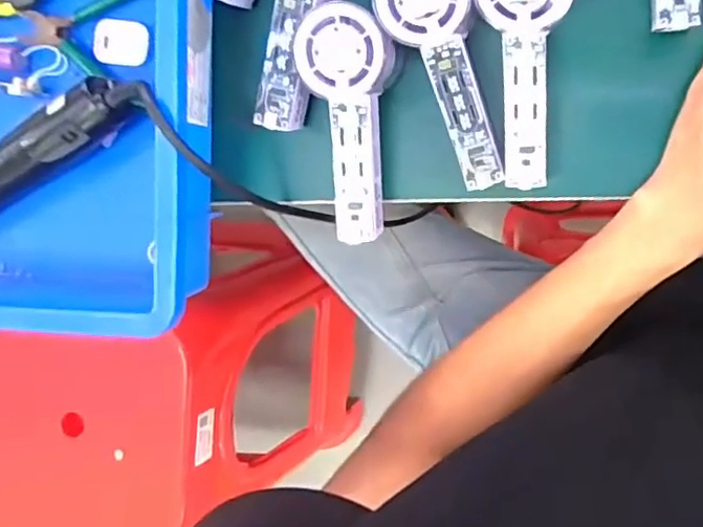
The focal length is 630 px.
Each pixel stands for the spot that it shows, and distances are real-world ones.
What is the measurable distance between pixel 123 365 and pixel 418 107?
542mm

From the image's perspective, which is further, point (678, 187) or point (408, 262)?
point (408, 262)

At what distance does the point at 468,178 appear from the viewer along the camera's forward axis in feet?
1.272

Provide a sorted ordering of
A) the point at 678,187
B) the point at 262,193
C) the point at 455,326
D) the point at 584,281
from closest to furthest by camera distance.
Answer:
1. the point at 678,187
2. the point at 584,281
3. the point at 262,193
4. the point at 455,326

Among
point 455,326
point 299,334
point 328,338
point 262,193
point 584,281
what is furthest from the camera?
point 299,334

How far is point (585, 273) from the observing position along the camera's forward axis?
1.252ft

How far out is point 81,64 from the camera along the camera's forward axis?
0.493 meters

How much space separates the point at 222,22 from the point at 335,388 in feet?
2.551

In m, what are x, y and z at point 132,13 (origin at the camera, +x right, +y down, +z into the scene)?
(-0.155, -0.182, 0.477)

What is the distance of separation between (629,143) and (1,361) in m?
0.772

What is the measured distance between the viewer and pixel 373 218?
1.378 ft

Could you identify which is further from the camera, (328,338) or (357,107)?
(328,338)

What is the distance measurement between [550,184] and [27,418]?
2.383 ft

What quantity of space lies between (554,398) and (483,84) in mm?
202

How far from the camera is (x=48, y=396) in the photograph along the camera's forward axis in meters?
0.854

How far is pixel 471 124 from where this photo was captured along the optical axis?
0.381 metres

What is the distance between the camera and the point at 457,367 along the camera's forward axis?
42.0cm

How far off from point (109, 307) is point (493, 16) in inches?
15.03

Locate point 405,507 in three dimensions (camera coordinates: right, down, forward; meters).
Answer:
(0.026, 0.105, 0.289)

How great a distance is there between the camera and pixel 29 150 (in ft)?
1.536

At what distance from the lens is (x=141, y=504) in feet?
2.837

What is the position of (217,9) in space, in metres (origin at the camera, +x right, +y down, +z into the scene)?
(-0.091, -0.178, 0.450)

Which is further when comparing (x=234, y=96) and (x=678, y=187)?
(x=234, y=96)
